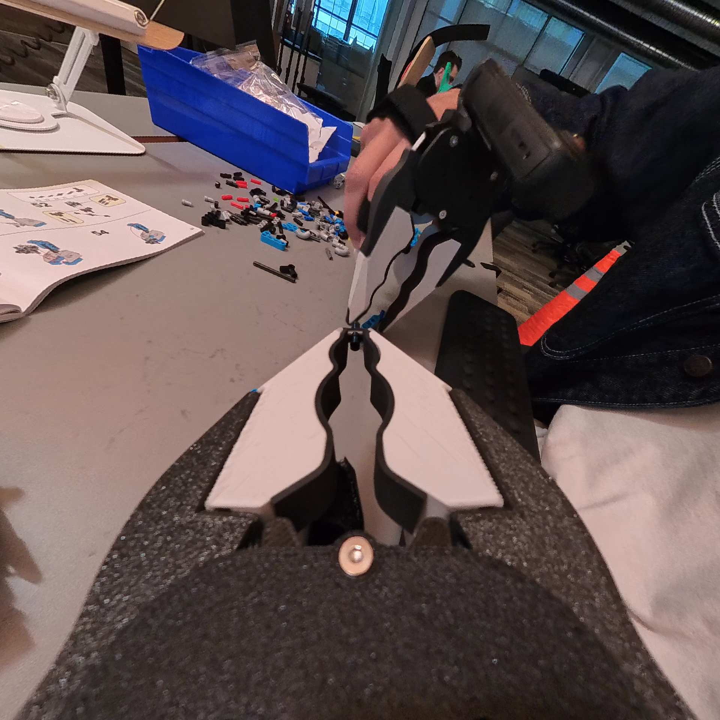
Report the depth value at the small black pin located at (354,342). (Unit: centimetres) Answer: 14.3
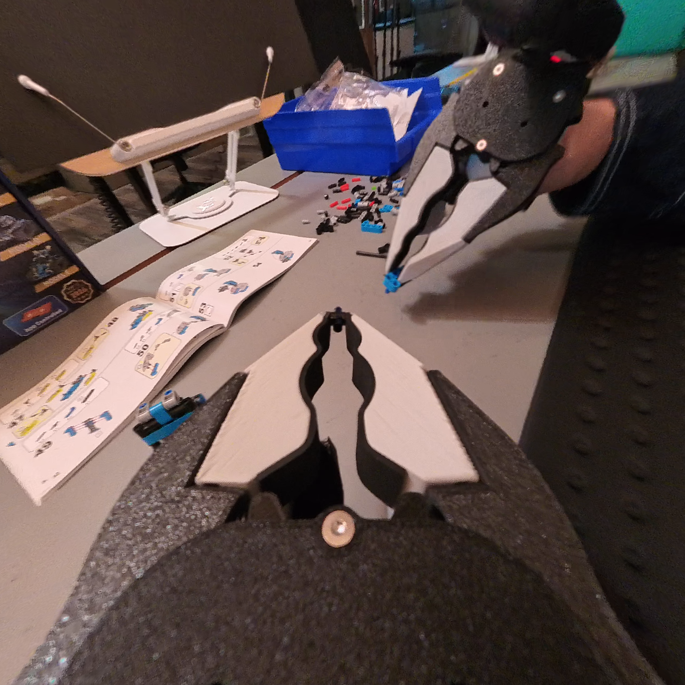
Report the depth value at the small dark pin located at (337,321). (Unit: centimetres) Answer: 13.8
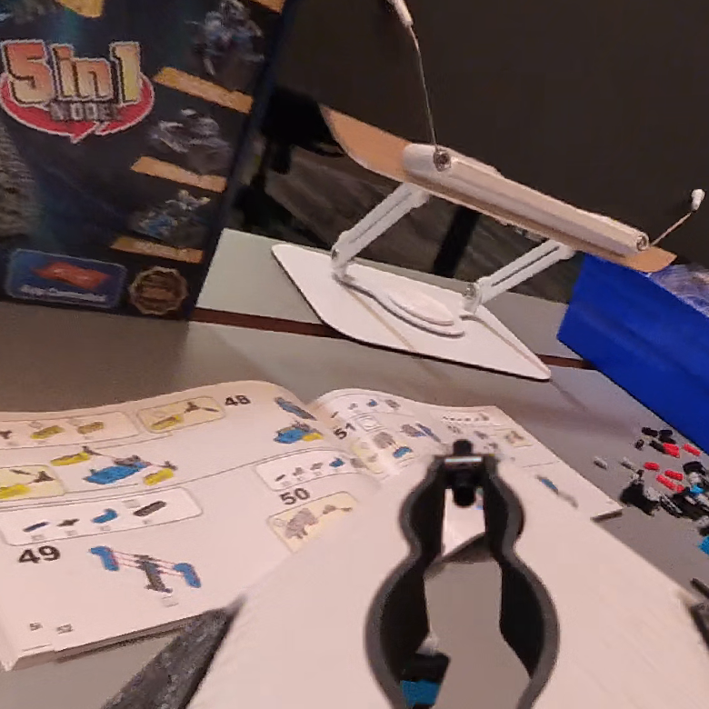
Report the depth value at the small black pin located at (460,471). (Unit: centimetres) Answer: 13.6
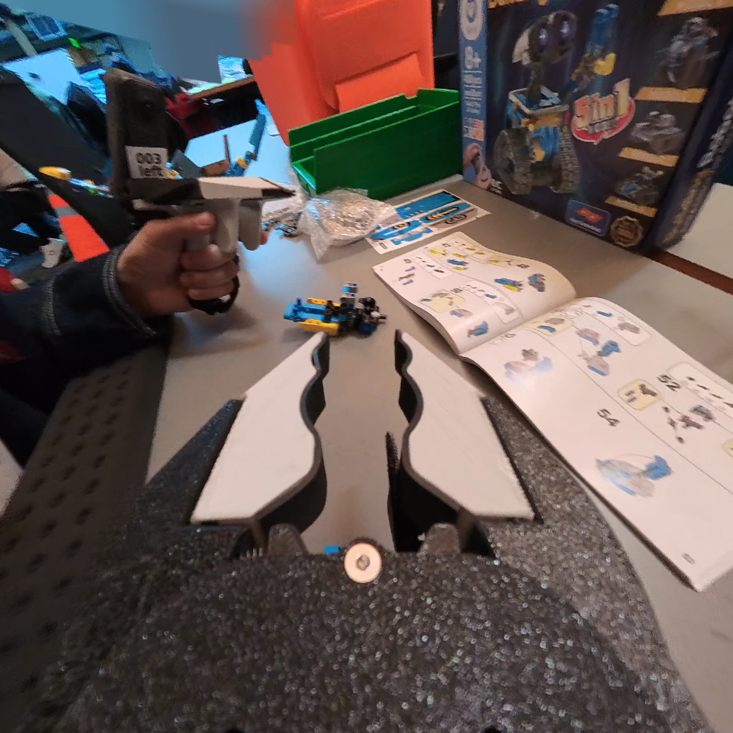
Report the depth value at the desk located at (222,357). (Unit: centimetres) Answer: 33.2
